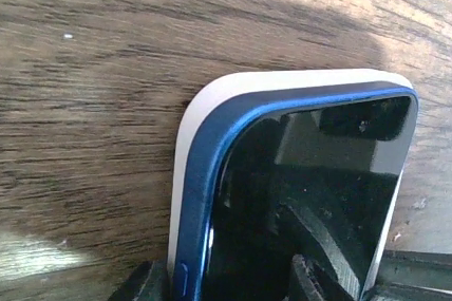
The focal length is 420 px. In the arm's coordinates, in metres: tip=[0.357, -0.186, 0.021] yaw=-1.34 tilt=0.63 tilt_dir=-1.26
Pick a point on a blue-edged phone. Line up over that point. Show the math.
Blue-edged phone: pixel (283, 151)
Going straight down, the gripper lands at: (228, 284)
Offset right in the image ≈ 0.011 m
Offset up in the image ≈ 0.032 m
Image right, in the arm's axes = (cos(yaw), sin(yaw)) = (cos(-1.34), sin(-1.34)) = (0.229, -0.973)
Image up, in the arm's axes = (-sin(yaw), cos(yaw)) = (0.973, 0.229)
Move = offset right × image right + offset up × image up = 0.011 × (0.229, -0.973) + 0.032 × (0.973, 0.229) = (0.034, -0.003) m
Target = tip + move = (0.357, -0.186) + (0.034, -0.003) = (0.391, -0.189) m
Distance to move = √(0.034² + (-0.003)²) = 0.034 m
Already lined up (within 0.02 m)? 0.034 ≥ 0.02, so no
